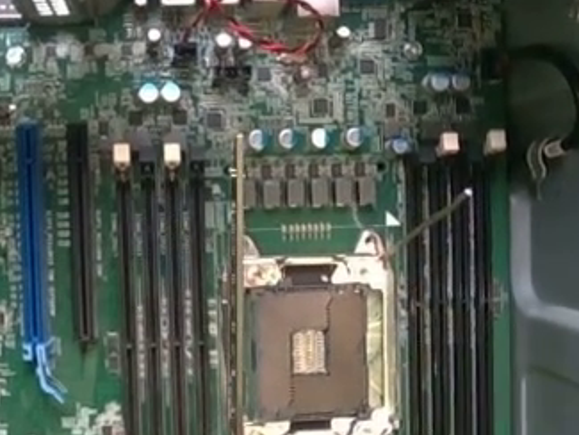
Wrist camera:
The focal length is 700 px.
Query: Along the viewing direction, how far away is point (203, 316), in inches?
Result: 11.8 in
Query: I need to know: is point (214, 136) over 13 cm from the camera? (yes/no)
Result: yes
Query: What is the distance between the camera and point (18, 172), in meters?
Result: 0.278 m
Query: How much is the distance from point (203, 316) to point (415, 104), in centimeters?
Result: 13.1 cm
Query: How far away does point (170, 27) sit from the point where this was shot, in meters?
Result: 0.297 m
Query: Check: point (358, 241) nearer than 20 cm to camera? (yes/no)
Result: no
